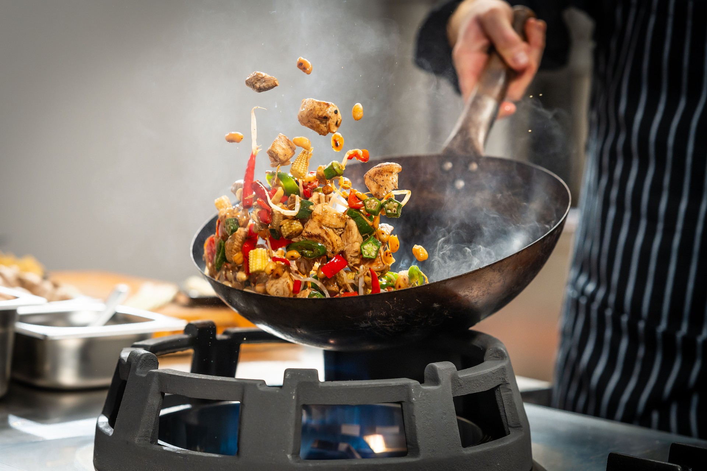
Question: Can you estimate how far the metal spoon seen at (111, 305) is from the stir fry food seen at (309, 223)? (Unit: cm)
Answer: 41.3 cm

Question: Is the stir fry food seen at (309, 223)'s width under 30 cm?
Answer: Yes.

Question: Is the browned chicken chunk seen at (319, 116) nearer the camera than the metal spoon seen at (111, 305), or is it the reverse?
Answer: The browned chicken chunk is closer to the camera.

